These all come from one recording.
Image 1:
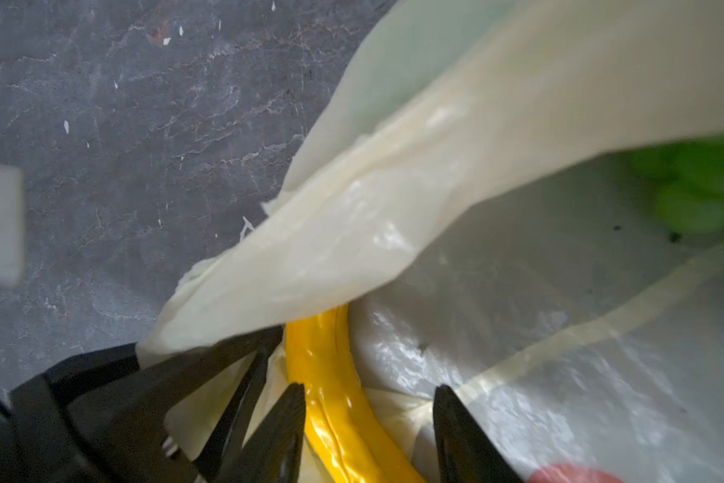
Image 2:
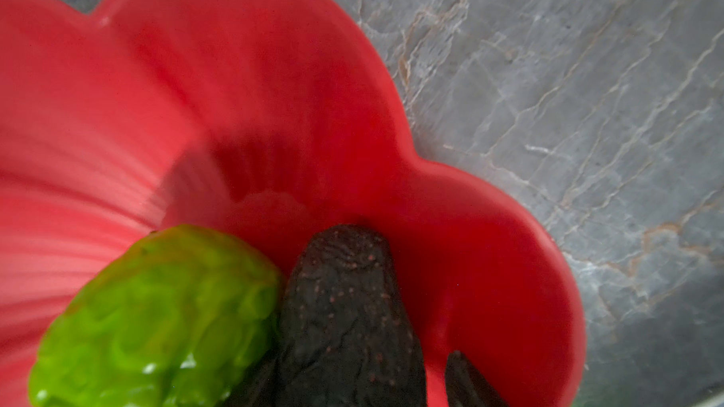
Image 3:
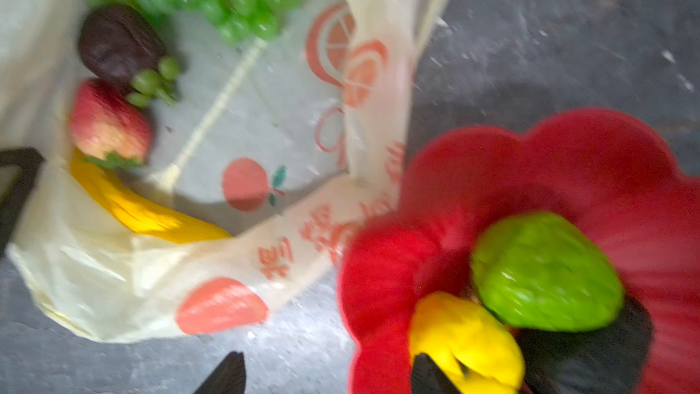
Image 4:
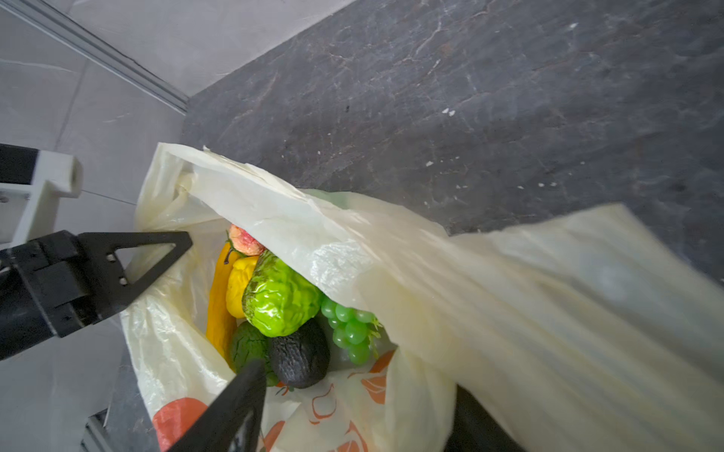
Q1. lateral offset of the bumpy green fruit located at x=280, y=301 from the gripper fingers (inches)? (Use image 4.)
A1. Left by 2.0 inches.

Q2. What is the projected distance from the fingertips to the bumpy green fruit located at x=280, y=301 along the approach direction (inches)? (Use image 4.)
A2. 3.8 inches.

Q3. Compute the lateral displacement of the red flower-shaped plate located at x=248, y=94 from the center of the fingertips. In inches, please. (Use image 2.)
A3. Left by 1.4 inches.

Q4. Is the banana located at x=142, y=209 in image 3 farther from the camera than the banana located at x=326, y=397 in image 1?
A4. Yep.

